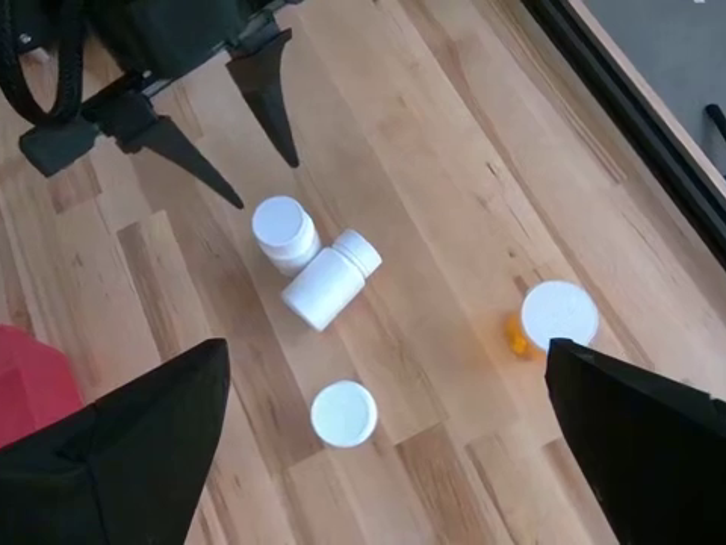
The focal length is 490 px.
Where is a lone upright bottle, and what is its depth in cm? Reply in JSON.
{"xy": [344, 412], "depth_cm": 28.5}
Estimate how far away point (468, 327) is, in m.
0.362
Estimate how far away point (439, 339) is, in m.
0.361
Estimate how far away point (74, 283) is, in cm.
39.9
